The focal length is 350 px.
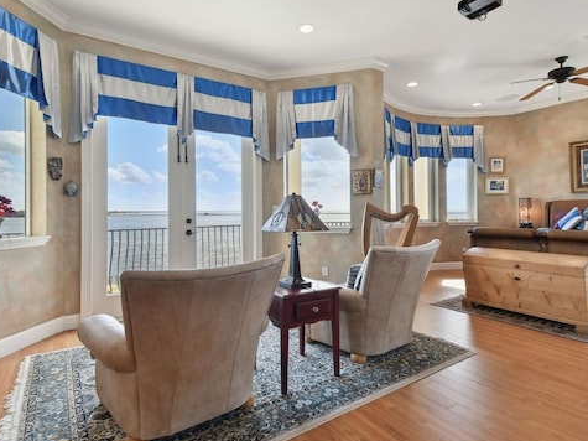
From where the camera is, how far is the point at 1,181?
113 inches

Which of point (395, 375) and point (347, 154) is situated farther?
point (347, 154)

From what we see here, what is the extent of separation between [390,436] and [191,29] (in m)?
3.68

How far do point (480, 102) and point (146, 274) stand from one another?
20.4ft

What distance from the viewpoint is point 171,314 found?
4.80ft

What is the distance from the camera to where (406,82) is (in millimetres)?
4842

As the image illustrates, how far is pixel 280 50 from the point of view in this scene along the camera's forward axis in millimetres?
3821

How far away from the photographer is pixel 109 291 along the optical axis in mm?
3553

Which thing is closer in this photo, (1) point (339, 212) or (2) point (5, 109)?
(2) point (5, 109)

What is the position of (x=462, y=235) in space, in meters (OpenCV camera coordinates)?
(3.09, 0.27, 6.28)

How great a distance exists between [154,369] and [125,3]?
296 cm

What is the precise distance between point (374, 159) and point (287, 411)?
3076 mm

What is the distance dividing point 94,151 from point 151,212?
79 centimetres

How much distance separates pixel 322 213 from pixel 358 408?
9.17ft

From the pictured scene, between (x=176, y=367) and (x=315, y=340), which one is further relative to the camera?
(x=315, y=340)

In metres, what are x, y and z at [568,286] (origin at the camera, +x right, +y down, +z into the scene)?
(2.47, 0.59, 3.07)

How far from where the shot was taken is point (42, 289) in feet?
10.2

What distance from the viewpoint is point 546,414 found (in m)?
1.89

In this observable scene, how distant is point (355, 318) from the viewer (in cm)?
251

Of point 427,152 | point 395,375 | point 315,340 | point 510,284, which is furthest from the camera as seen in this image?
point 427,152

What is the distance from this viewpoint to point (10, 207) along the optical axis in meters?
2.88

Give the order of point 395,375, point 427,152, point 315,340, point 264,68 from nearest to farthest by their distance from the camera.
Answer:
1. point 395,375
2. point 315,340
3. point 264,68
4. point 427,152

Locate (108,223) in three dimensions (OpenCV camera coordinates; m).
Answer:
(-1.85, 0.02, 3.50)
